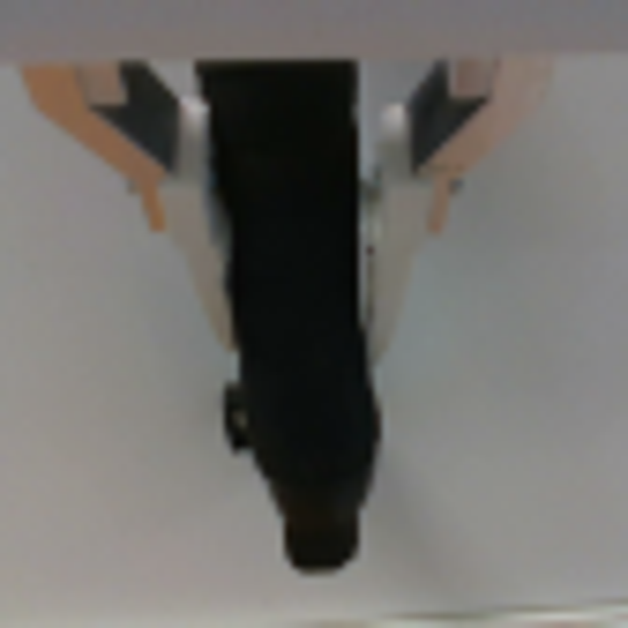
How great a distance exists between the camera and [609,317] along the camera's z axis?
0.32 meters

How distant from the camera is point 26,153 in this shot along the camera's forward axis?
0.29 meters

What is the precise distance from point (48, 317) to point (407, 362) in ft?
0.45

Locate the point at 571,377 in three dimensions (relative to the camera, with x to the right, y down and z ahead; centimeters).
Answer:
(10.2, 2.5, 32.1)

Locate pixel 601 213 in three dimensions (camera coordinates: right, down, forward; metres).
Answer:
(0.111, -0.041, 0.314)

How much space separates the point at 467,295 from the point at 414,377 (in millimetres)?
39

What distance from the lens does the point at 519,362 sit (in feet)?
1.04

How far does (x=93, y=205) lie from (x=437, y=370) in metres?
0.15

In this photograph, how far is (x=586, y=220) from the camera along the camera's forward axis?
31.3cm

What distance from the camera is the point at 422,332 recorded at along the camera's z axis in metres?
0.31

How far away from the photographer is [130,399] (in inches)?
11.91

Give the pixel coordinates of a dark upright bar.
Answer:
(295, 280)

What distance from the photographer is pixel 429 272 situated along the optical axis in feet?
1.01

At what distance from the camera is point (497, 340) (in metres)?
0.32

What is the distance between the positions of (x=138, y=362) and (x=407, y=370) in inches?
4.12
